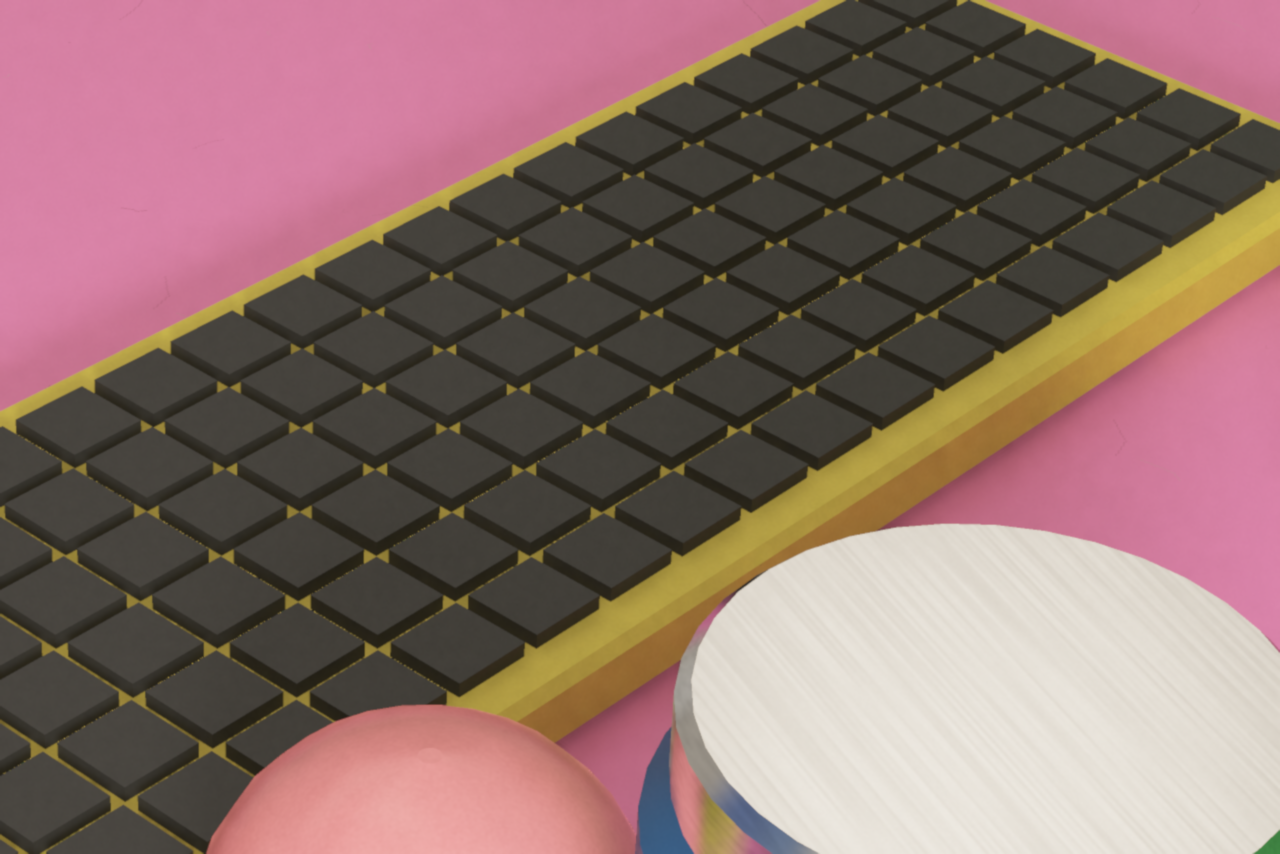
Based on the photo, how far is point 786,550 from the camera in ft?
2.168

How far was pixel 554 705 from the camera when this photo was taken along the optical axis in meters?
0.622

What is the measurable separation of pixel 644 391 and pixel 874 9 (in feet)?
0.547

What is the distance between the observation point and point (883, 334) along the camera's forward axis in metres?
0.715

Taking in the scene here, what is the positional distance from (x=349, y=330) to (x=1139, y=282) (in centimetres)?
15.9

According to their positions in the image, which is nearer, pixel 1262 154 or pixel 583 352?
pixel 583 352

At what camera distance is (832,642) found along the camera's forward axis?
0.455m

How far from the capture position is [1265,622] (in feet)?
2.195

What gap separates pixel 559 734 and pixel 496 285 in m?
0.124

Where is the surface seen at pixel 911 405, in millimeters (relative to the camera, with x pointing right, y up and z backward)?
(51, 4, -694)

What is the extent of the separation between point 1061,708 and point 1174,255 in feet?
1.035

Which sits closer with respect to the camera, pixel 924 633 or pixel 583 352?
pixel 924 633

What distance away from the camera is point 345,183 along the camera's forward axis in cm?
78.4

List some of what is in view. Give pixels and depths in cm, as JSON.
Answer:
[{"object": "keyboard", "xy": [590, 399], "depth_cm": 68.8}]

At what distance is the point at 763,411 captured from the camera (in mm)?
692

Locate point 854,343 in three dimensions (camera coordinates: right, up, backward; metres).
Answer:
(0.041, 0.016, -0.713)

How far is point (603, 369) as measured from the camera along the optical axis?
0.697 meters

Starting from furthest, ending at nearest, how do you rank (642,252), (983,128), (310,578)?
(983,128) → (642,252) → (310,578)
